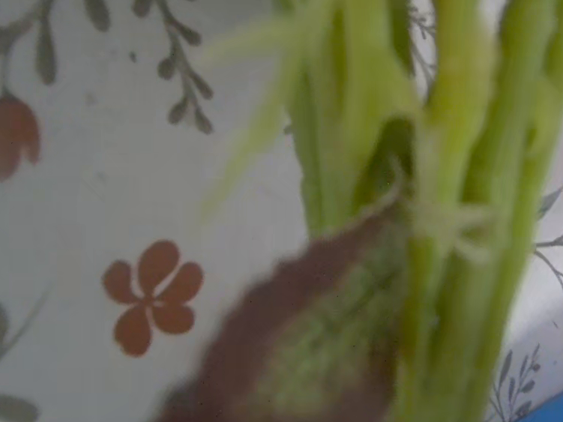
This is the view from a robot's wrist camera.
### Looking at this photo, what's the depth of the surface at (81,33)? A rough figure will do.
3 inches

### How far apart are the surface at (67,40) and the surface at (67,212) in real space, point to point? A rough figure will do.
1 inch

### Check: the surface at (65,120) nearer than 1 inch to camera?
no

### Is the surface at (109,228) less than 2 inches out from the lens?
no

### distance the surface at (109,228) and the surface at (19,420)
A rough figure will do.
1 inch

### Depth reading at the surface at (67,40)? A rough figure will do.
3 inches

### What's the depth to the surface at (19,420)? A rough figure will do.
3 inches

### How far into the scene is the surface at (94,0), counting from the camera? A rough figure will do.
3 inches

